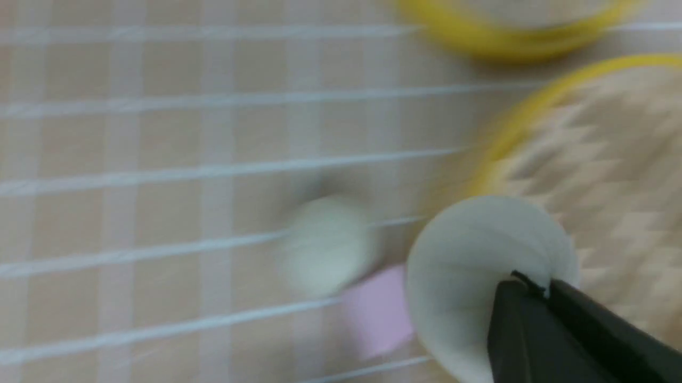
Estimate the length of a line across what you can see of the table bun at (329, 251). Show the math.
Physical size: about 4.6 cm
Opposite edges: (305, 203), (346, 284)
Size in pixels = sqrt((346 - 305)^2 + (284 - 203)^2) = 91 px
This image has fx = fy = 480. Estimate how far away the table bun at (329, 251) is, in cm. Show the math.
Depth = focal length * physical size / size in pixels = 480 * 4.6 / 91 = 24.3 cm
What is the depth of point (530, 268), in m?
0.114
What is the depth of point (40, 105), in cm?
25.2
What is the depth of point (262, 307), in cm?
25.9
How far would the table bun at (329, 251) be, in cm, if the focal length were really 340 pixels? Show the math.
Depth = focal length * physical size / size in pixels = 340 * 4.6 / 91 = 17.2 cm
